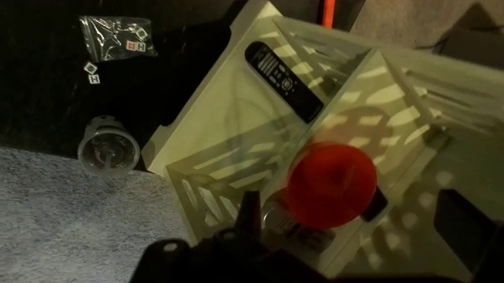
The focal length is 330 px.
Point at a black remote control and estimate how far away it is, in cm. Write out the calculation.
Pixel: (269, 66)
Endpoints: (274, 89), (292, 72)
Span in the image = √((292 - 274)² + (89 - 72)²) = 25 px
Actual span ≈ 5.2 cm
Depth = focal length · actual span / span in the image = 330 · 5.2 / 25 = 68.6 cm
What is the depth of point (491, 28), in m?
1.649
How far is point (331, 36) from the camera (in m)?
0.488
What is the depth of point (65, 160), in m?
1.072
